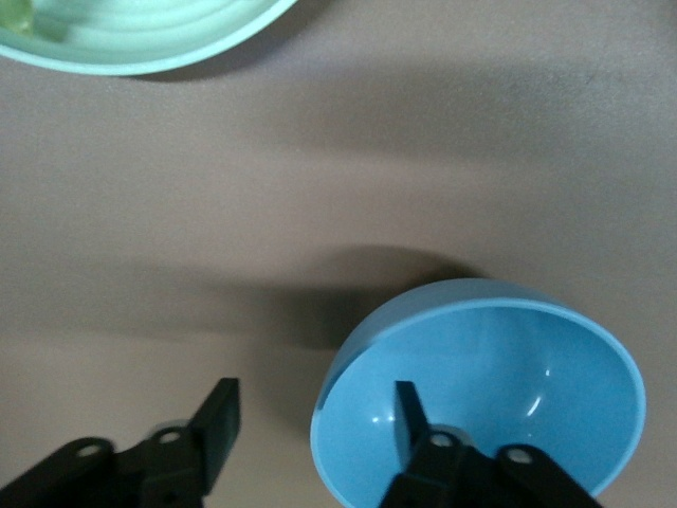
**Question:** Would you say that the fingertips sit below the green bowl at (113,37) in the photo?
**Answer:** Yes.

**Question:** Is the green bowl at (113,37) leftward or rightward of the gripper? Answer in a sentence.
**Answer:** I'd say left.

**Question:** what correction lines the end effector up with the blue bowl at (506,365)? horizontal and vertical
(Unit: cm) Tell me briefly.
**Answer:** 9.6 centimetres right and 0.2 centimetres up, then it's aligned.

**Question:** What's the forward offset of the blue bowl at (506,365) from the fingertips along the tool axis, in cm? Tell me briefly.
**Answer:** 4.9 centimetres in the pointing direction.

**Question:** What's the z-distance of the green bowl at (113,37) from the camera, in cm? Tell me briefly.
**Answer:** Approximately 14.3 centimetres.

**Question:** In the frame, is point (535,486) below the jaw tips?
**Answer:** Yes.

